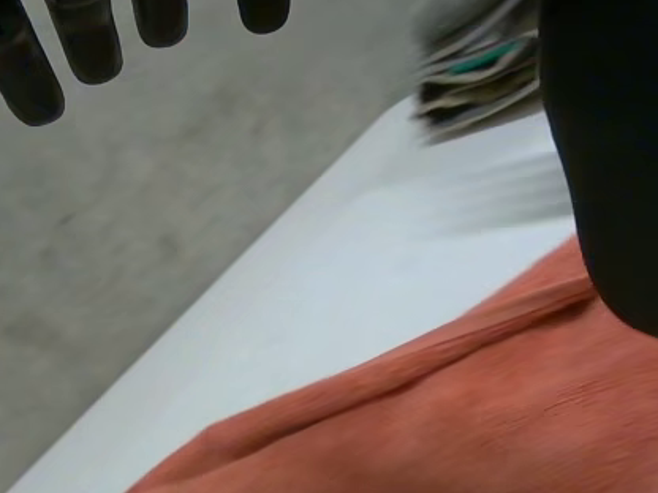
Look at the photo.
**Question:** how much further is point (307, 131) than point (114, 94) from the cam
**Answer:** 6.7 inches

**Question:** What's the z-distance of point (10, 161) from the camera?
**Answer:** 24.3 inches

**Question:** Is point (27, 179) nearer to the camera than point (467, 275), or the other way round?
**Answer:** Point (467, 275)

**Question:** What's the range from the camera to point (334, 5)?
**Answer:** 36.5 inches

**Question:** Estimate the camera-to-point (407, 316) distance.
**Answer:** 15.4 inches

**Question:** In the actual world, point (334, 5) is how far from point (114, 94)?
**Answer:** 15.2 inches

